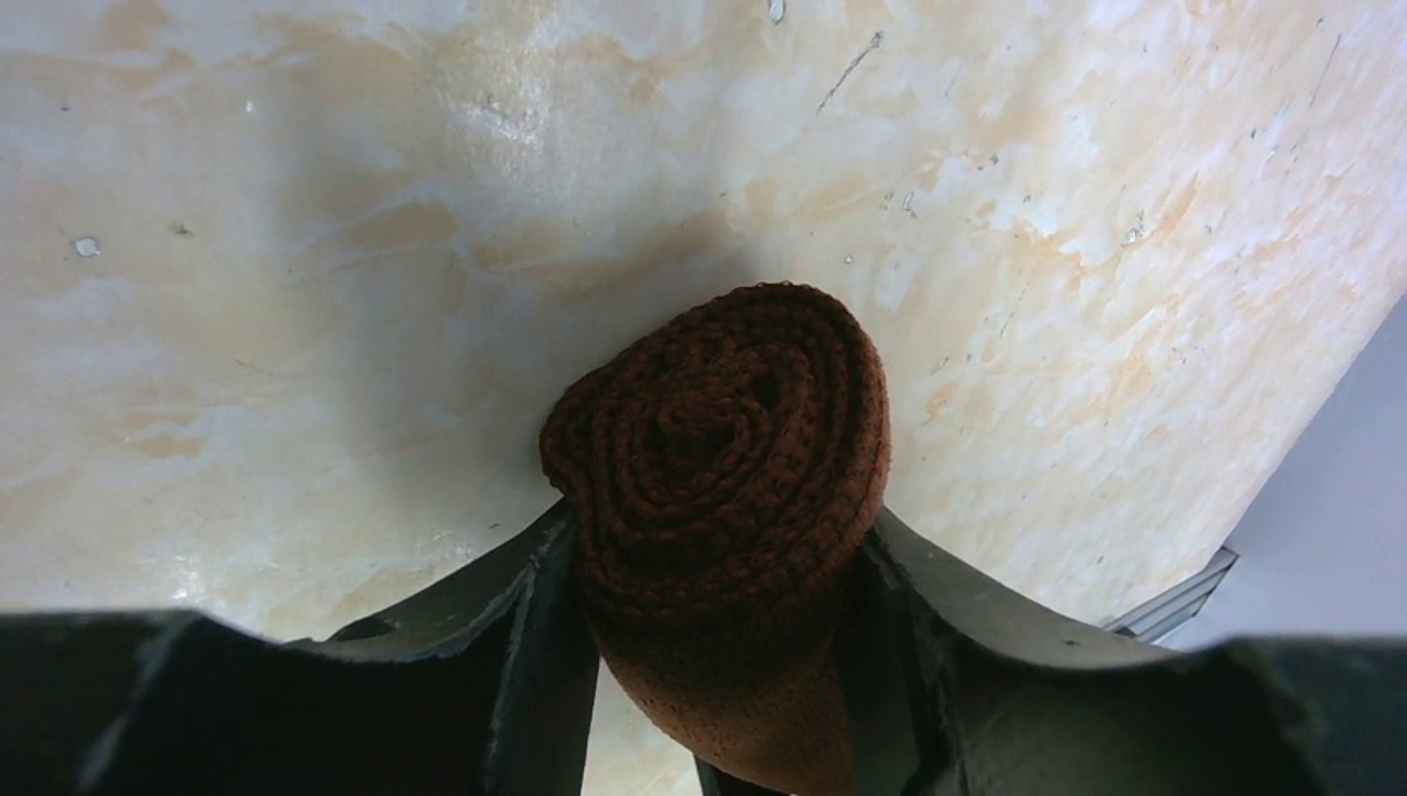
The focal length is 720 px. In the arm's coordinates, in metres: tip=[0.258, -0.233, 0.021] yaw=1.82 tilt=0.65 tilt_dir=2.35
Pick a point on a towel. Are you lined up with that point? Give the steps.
Towel: at (715, 440)
Spot straight below the gripper: (677, 454)
Gap right in the image ≈ -0.010 m (as if seen from straight overhead; perspective puts the point's pixel right of the landing spot)
Gap up in the image ≈ 0.025 m
Image right, in the arm's axes = (cos(yaw), sin(yaw)) = (cos(1.82), sin(1.82)) = (-0.247, 0.969)
Image up, in the arm's axes = (-sin(yaw), cos(yaw)) = (-0.969, -0.247)
Move = gap right × image right + gap up × image up = -0.010 × (-0.247, 0.969) + 0.025 × (-0.969, -0.247) = (-0.022, -0.016) m
New position = tip + move = (0.258, -0.233) + (-0.022, -0.016) = (0.236, -0.249) m
Length of the move = √((-0.022)² + (-0.016)²) = 0.027 m
Lined up (within 0.02 m)? 0.027 ≥ 0.02, so no
